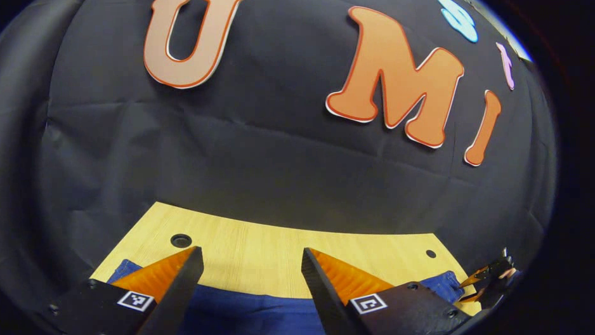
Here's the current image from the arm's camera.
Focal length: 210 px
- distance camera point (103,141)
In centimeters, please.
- 39.5 centimeters
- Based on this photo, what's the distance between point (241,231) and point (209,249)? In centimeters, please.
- 13.3 centimeters
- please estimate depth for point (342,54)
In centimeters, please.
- 39.1 centimeters
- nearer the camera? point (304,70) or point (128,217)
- point (304,70)
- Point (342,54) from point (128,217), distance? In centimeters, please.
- 87.2 centimeters
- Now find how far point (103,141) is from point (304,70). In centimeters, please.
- 61.4 centimeters
